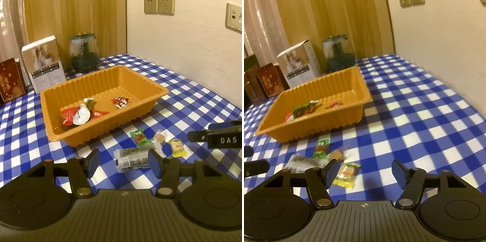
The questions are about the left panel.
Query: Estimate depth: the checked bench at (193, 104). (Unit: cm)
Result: Estimated at 36.9 cm.
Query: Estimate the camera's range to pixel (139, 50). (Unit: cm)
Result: Roughly 65.7 cm from the viewpoint.
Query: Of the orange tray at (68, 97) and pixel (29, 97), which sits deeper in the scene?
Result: Pixel (29, 97) is the more distant one.
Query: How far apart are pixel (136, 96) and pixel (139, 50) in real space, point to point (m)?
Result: 0.400 m or so.
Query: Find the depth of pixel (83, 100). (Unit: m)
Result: It's roughly 0.400 m from the lens.
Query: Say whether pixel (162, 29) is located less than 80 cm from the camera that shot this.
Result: Yes
